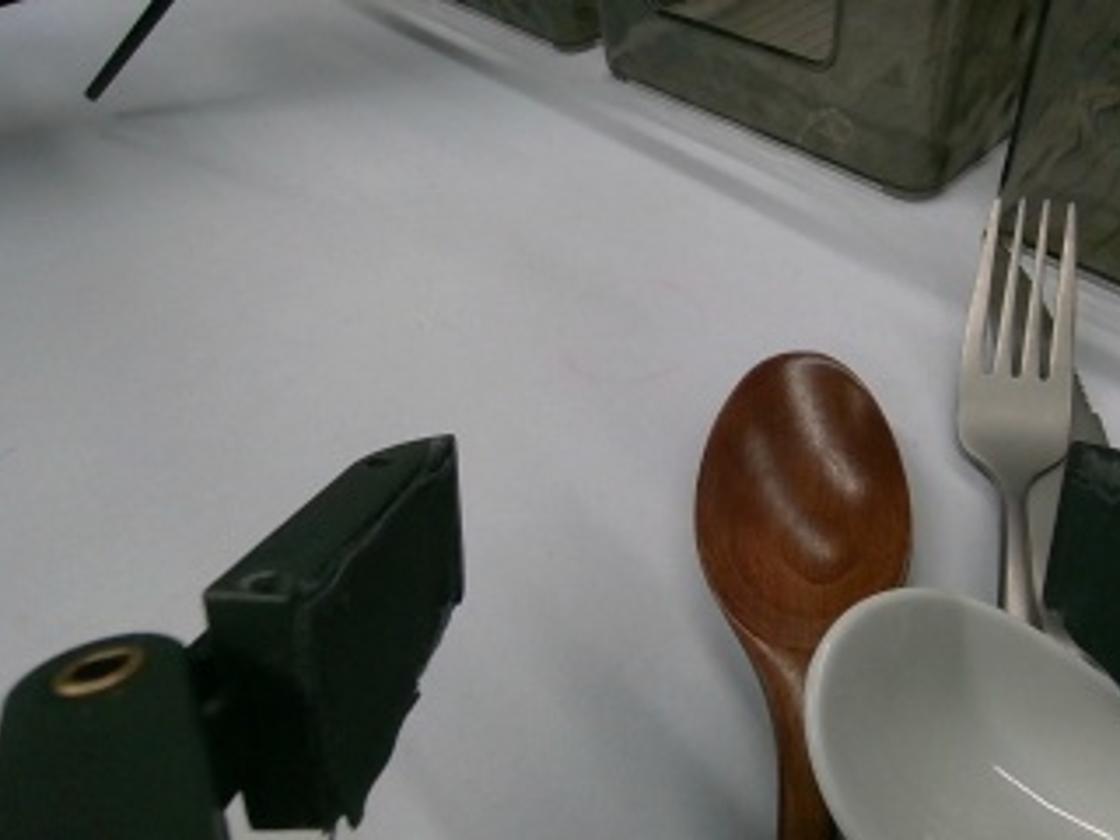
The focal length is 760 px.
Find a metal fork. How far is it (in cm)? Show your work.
Position in the image: (1009, 383)
Edges: (961, 409), (1069, 416)
Apparent size = √((1069 − 961)² + (416 − 409)²) = 108 px
True size ≈ 2.2 cm
Depth = focal length × true size / apparent size = 760 × 2.2 / 108 = 15.5 cm
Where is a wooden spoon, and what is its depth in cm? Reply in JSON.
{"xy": [799, 495], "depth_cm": 14.4}
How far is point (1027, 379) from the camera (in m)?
0.165
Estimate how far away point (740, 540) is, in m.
0.142
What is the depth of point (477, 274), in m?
0.221
